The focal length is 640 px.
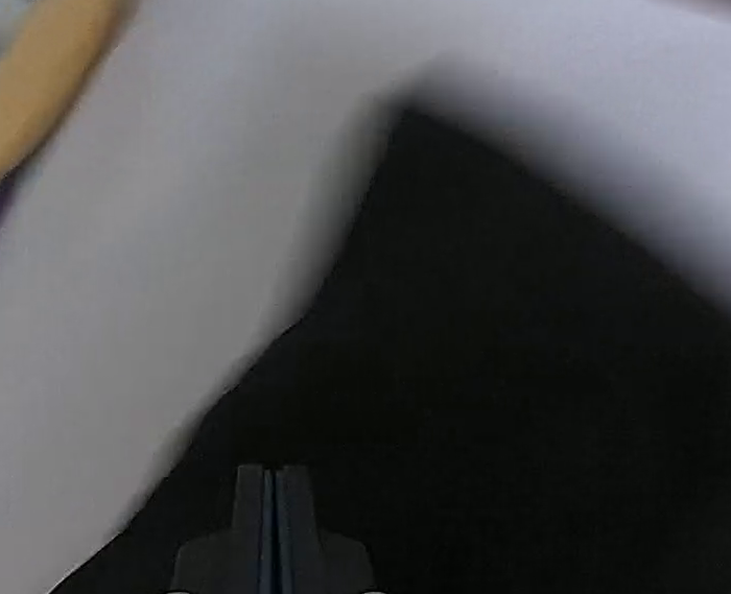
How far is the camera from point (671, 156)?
184mm

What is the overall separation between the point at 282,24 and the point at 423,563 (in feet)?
1.208

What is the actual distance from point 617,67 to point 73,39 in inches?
33.65

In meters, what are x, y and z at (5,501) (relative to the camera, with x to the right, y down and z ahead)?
(-0.316, 0.184, 0.490)

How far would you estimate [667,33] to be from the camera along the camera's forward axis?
20.0cm

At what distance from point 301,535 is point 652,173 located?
0.154 m

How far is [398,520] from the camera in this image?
19.0cm

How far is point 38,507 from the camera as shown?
43.2cm

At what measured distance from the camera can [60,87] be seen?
0.852 m

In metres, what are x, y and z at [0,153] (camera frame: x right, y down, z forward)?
(-0.560, -0.230, 0.870)

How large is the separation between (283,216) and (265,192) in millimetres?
30

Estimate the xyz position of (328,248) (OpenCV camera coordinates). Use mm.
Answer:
(-16, -20, 275)

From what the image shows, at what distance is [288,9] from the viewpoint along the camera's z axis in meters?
0.422

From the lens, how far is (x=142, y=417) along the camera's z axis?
35.8 cm

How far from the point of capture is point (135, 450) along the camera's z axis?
0.349m

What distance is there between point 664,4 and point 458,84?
95mm

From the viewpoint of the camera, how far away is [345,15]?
36.0 centimetres
